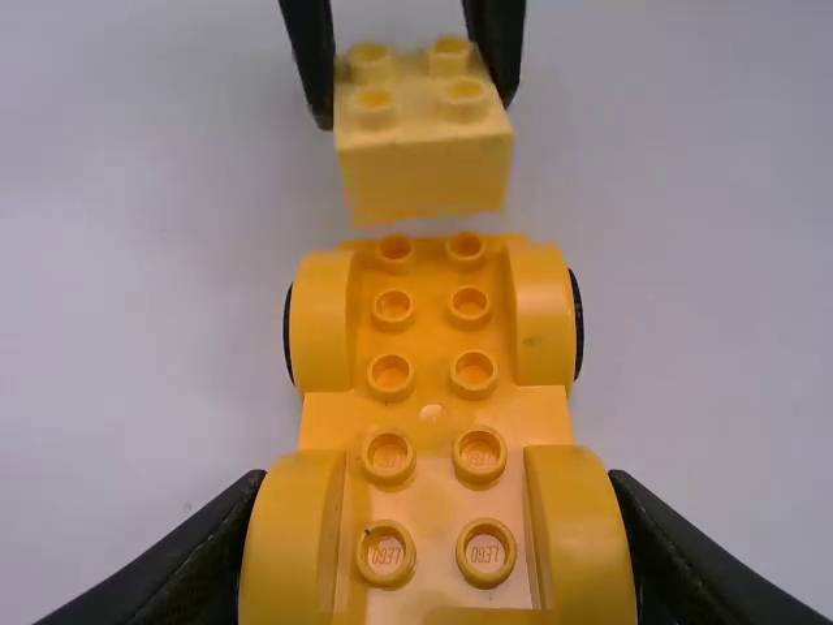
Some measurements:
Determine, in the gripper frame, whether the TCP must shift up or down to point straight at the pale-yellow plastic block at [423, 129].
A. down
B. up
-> B.
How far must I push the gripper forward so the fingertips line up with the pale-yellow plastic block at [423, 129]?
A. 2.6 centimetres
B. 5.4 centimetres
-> A.
